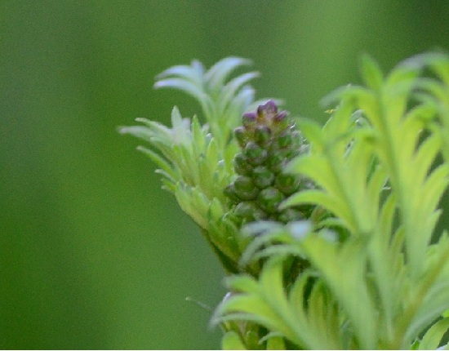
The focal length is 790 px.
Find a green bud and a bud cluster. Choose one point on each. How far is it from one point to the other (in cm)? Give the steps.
Green bud: pixel (249, 211), depth ≈ 10.0 cm
Bud cluster: pixel (265, 167), depth ≈ 10.1 cm
Offset in the image plane ≈ 0.6 cm
Depth offset = 10.1 - 10.0 = 0.1 cm
Total distance = sqrt(offset in the image plane^2 + depth offset^2) = sqrt(0.6^2 + 0.1^2) = 0.6 cm
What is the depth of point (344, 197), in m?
0.090
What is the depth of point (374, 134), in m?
0.088
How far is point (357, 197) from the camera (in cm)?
9.0
